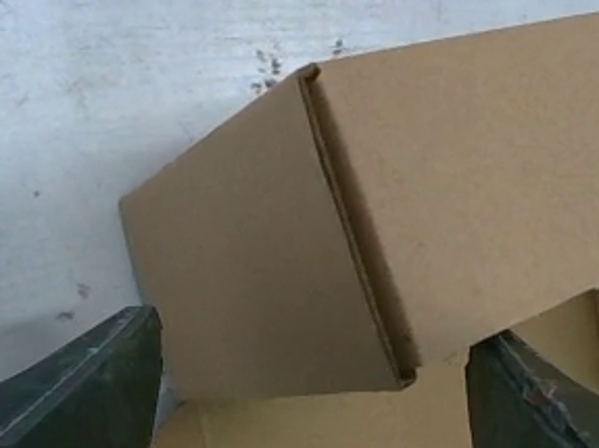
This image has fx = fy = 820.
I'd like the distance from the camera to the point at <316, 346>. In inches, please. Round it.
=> 5in.
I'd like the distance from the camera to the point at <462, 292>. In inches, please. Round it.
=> 5in.
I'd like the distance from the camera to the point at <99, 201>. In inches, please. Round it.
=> 8in.
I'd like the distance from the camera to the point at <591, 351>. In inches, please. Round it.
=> 12in.
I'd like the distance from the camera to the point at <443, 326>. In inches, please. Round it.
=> 5in.
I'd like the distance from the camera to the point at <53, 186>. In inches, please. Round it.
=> 7in.
